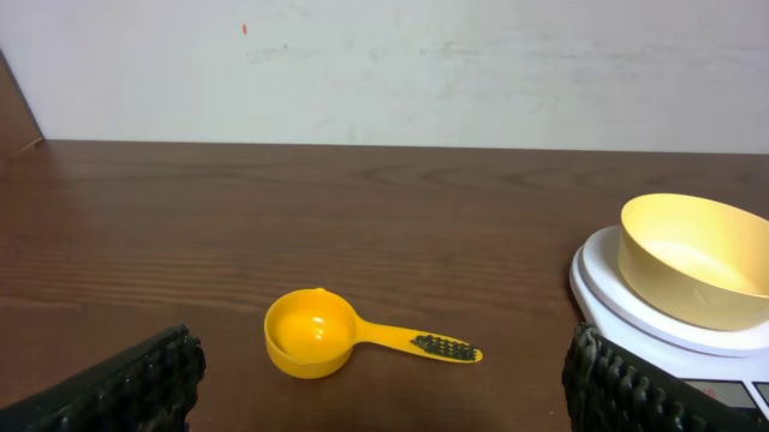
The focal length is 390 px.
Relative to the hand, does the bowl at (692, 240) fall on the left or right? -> right
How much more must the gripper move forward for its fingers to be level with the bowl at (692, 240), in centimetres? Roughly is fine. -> 21
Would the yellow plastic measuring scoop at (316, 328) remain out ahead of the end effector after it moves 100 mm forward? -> Yes
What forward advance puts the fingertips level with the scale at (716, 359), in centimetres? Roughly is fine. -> 12
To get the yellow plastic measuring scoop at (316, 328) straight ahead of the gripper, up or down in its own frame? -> down
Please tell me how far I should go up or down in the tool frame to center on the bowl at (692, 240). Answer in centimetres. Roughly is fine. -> down: 9
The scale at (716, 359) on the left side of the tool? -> No
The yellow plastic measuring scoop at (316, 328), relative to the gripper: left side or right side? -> left
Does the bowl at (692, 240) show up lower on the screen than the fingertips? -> No
